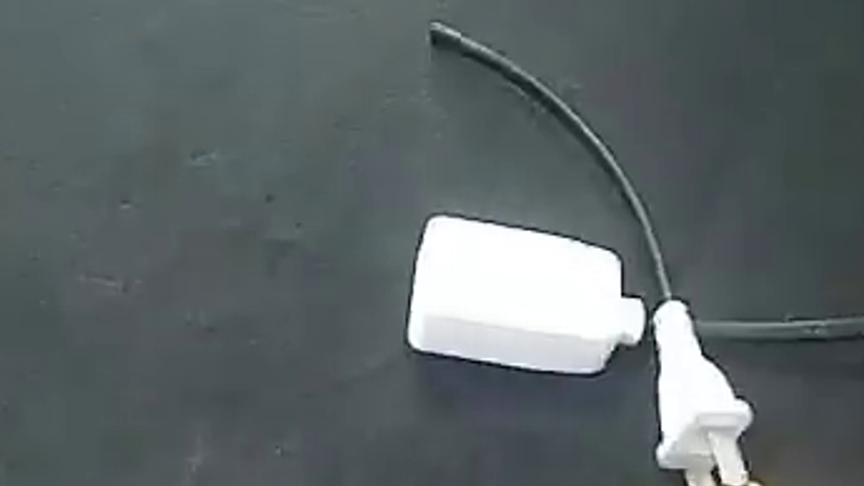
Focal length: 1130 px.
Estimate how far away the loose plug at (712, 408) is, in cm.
25.8
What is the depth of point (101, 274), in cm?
29.8
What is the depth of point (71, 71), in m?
0.339
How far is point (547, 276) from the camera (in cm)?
26.9
